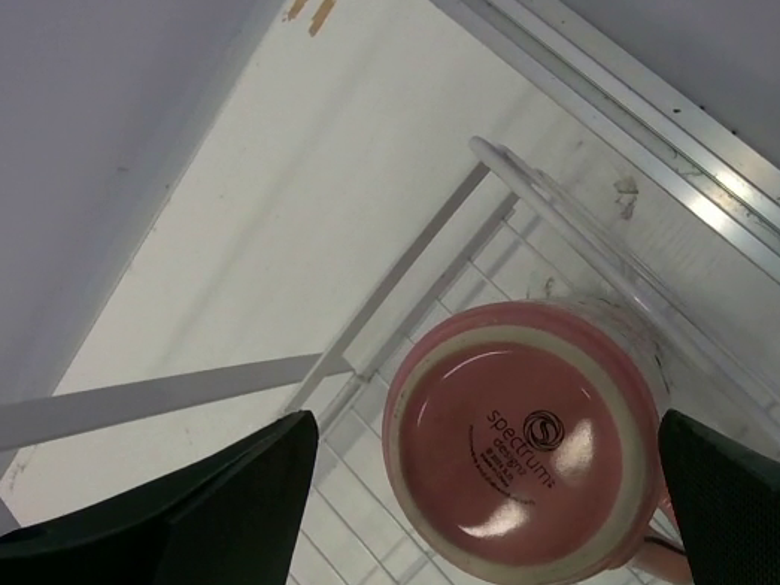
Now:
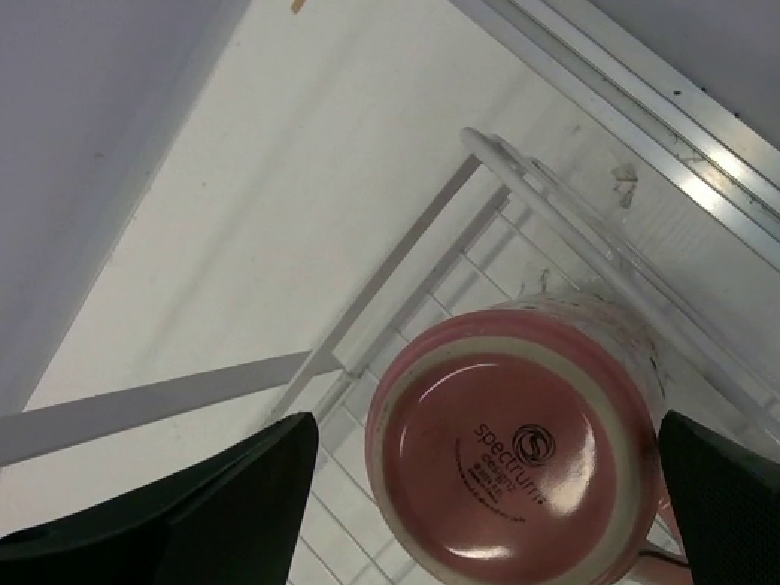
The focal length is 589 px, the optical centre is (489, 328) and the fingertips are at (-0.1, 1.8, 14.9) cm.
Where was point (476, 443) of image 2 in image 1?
[488, 429]
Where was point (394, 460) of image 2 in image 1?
[410, 444]
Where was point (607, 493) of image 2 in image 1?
[613, 476]
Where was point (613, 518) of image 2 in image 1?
[619, 501]
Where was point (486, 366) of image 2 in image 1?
[499, 353]
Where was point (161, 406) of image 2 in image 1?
[176, 400]
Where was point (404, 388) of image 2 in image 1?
[421, 376]
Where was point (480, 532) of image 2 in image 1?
[492, 513]
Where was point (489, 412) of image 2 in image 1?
[501, 399]
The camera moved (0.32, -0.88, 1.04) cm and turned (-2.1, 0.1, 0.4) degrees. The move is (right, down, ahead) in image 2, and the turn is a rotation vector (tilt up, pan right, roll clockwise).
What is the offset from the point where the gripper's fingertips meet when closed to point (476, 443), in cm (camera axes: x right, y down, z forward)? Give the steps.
Match in image 1: (488, 429)
Lens distortion: small
Without the rotation = (488, 429) rotated by (2.1, -0.1, -0.4) degrees = (488, 407)
Shift in y = 407 - 443 = -36 px
Pixels from centre = 407 - 328 = 79 px
Depth = (focal length * move down - pixels from centre * move ahead) / shift = (589 * (-0.88) - 79 * 1.04) / (-36) = (-518.32 - 82.16) / (-36) = -600.48 / (-36) = 16.7 cm
Right of the camera = (x - centre x) * depth / focal length = (476 - 489) * 16.7 / 589 = -0.4 cm
Down from the camera = (y - centre y) * depth / focal length = (443 - 328) * 16.7 / 589 = 3.3 cm
From the fingertips = (right, down, depth) - fingertips = (-0.4, 3.3, 16.7) - (-0.1, 1.8, 14.9) = (-0.3, 1.5, 1.8) cm
Between the fingers? no
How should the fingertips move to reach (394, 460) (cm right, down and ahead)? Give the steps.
Match in image 1: (410, 444)
Lens distortion: small
Without the rotation = (410, 444) rotated by (2.1, -0.1, -0.4) degrees = (410, 422)
Shift in y = 422 - 460 = -38 px
Pixels from centre = 422 - 328 = 94 px
Depth = (focal length * move down - pixels from centre * move ahead) / shift = (589 * (-0.88) - 94 * 1.04) / (-38) = (-518.32 - 97.76) / (-38) = -616.08 / (-38) = 16.2 cm
Right of the camera = (x - centre x) * depth / focal length = (394 - 489) * 16.2 / 589 = -2.6 cm
Down from the camera = (y - centre y) * depth / focal length = (460 - 328) * 16.2 / 589 = 3.6 cm
From the fingertips = (right, down, depth) - fingertips = (-2.6, 3.6, 16.2) - (-0.1, 1.8, 14.9) = (-2.5, 1.8, 1.3) cm
Between the fingers? no
